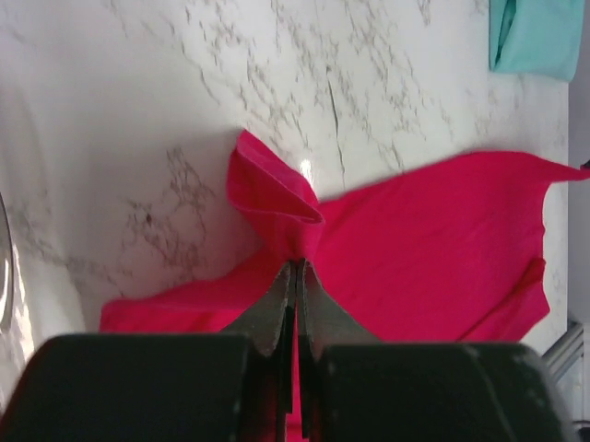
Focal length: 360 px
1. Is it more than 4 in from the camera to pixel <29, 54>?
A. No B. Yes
B
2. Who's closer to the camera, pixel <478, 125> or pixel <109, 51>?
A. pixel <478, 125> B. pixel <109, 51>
B
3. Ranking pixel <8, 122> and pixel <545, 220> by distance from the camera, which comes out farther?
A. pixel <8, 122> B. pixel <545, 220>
B
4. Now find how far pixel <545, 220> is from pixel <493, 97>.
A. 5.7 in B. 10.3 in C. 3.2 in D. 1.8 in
B
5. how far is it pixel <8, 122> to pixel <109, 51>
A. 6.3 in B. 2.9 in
B
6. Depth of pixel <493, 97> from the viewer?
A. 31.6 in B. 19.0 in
B
